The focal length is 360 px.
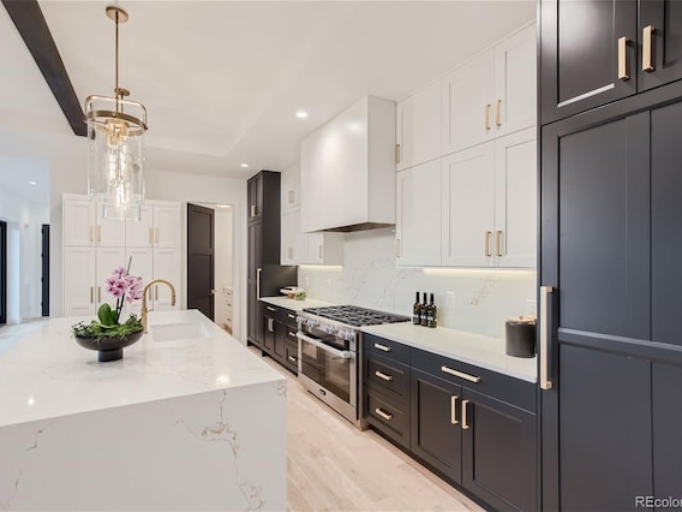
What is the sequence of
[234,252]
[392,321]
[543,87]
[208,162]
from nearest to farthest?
[543,87] → [392,321] → [208,162] → [234,252]

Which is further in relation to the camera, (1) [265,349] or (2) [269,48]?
(1) [265,349]

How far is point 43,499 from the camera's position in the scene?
105 cm

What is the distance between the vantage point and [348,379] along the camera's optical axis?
9.96 ft

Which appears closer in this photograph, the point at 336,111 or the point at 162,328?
the point at 162,328

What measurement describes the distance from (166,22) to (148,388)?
2.18 meters

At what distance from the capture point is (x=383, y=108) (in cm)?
293

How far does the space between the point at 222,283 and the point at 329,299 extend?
351cm

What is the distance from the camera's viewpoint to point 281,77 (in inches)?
112

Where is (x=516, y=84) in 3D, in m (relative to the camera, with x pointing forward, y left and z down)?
(2.08, -0.99, -0.96)

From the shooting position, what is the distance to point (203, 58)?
2615 millimetres

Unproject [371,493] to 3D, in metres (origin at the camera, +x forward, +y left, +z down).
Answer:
(2.18, -0.18, 1.42)

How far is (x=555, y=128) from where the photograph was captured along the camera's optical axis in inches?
62.6

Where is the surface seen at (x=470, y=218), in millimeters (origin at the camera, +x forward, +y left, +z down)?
(2370, -829, -244)

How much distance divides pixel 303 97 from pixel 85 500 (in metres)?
2.76

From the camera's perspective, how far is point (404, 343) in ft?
8.10

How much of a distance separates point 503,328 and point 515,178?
1.00m

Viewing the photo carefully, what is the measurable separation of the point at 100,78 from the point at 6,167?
4.21 meters

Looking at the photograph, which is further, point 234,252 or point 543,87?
point 234,252

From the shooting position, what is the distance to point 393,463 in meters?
2.50

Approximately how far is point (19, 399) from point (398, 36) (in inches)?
95.8

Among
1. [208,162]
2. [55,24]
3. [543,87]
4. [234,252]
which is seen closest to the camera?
[543,87]

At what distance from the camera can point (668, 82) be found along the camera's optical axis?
1.25 metres
